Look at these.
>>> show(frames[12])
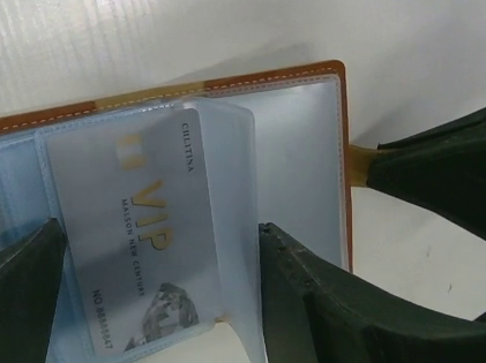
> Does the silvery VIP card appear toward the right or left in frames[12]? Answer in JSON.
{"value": "left"}
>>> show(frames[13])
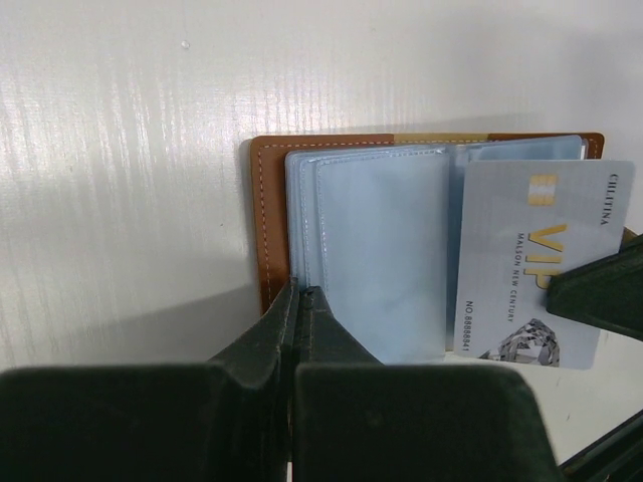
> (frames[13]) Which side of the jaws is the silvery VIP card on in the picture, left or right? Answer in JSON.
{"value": "right"}
